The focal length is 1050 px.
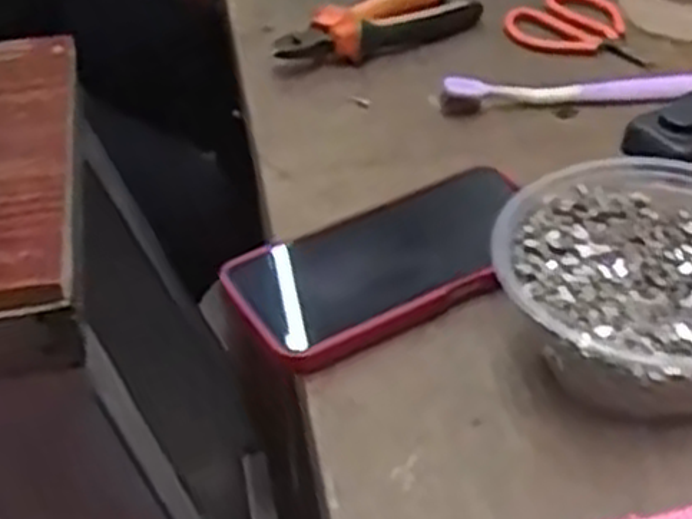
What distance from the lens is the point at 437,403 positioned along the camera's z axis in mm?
467

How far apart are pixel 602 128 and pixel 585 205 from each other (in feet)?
0.52

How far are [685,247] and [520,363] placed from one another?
9.4 cm

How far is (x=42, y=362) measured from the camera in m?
0.64

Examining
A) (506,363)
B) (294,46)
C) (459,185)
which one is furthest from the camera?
(294,46)

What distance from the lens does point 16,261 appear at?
61.7 centimetres

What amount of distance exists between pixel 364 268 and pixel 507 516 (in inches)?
6.24

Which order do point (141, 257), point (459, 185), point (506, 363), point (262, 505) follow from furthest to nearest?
point (262, 505) > point (141, 257) > point (459, 185) > point (506, 363)

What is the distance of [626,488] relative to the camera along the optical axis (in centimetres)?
42.5

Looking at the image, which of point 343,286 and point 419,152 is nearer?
point 343,286

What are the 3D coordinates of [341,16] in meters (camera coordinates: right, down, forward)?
(-0.003, -0.165, 0.713)

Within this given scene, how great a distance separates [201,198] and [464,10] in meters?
0.61

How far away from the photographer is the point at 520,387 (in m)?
0.48

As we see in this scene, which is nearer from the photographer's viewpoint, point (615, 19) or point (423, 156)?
point (423, 156)

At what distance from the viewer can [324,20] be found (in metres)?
0.71

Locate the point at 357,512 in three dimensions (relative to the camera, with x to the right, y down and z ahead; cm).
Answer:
(0.5, 10.1, 42.4)

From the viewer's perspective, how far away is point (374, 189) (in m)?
0.60

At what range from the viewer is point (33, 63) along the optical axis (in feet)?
2.61

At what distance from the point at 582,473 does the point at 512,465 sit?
1.15 inches

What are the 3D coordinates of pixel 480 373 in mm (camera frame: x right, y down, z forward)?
(62, 52, 479)

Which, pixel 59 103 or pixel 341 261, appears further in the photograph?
pixel 59 103

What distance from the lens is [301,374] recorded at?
481mm

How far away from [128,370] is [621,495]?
685 millimetres
